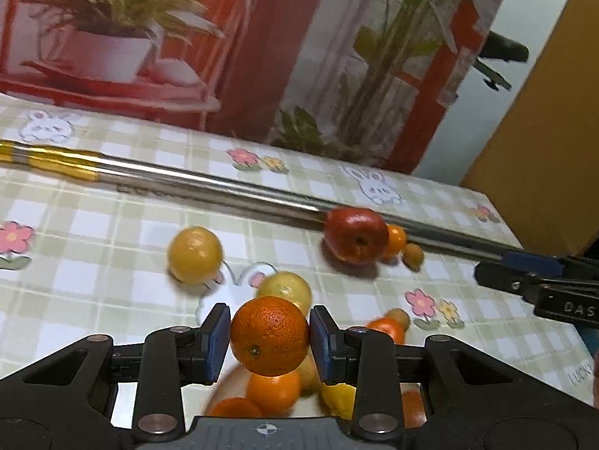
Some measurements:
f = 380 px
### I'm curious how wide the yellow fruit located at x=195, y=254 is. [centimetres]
~4.3 cm

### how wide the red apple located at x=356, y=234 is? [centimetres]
~6.3 cm

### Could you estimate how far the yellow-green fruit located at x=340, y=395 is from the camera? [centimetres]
~21.9 cm

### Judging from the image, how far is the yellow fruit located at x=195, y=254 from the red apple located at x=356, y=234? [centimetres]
~15.4 cm

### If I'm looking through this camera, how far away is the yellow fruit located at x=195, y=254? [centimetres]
~27.5 cm

